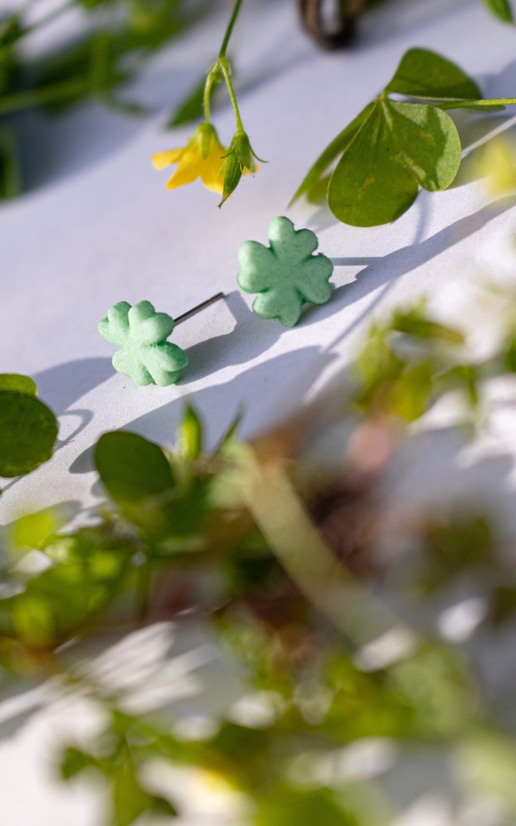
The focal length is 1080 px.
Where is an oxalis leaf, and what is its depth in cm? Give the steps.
Location: (394, 163)
Endpoints: (334, 214), (448, 115)
Size in the image = √((448 − 334)² + (214 − 115)²) = 151 px
True size ≈ 1.6 cm
Depth = focal length × true size ÷ size in the image = 1080 × 1.6 ÷ 151 = 11.4 cm
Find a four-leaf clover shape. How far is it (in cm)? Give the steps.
Location: (285, 272)
Endpoints: (279, 217), (290, 326)
Size in the image = √((290 − 279)² + (326 − 217)²) = 110 px
True size ≈ 1.1 cm
Depth = focal length × true size ÷ size in the image = 1080 × 1.1 ÷ 110 = 10.8 cm
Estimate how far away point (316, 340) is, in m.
0.109
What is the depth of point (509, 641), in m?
0.087
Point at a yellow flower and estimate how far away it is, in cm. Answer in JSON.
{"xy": [196, 160], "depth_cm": 11.2}
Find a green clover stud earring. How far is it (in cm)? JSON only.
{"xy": [146, 342], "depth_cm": 10.9}
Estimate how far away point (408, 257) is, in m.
0.112
